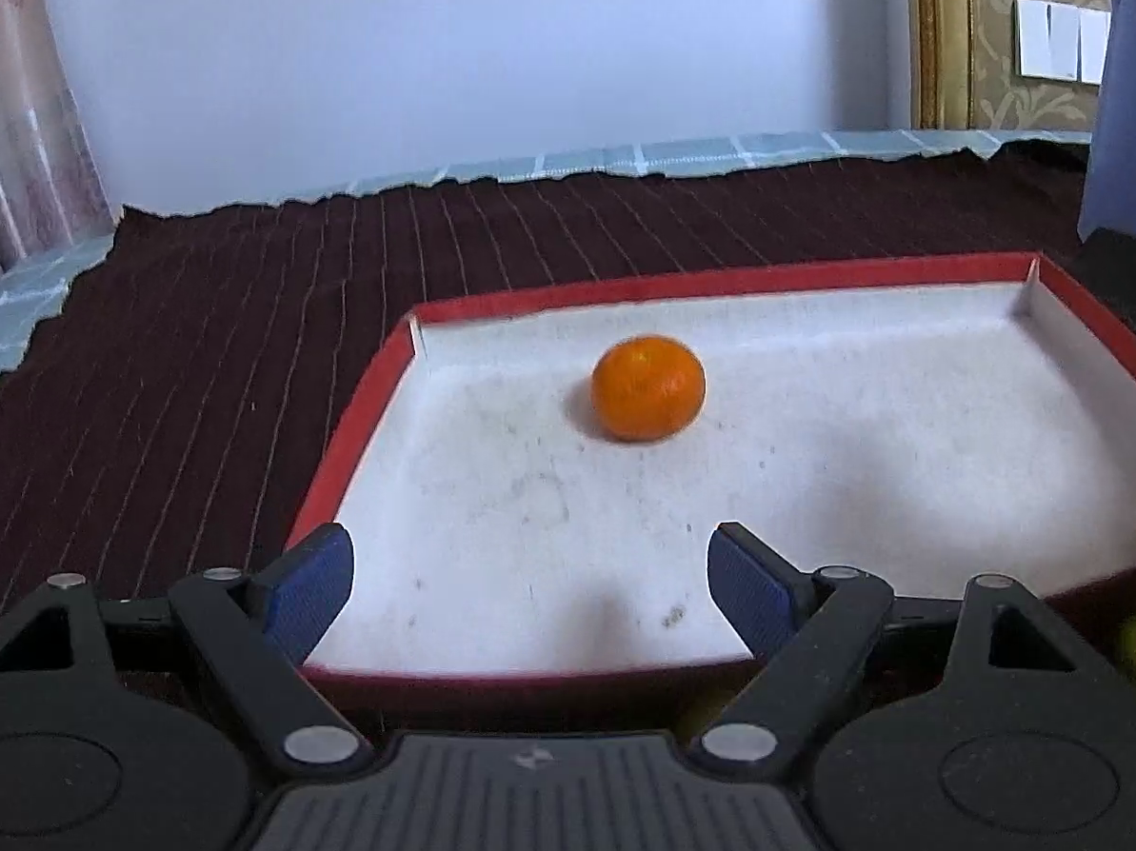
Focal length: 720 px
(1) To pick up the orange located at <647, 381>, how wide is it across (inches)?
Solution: It's about 1.7 inches across.
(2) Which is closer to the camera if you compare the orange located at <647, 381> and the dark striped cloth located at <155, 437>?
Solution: That would be the orange.
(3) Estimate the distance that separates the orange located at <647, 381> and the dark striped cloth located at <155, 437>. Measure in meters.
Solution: They're about 0.244 meters apart.
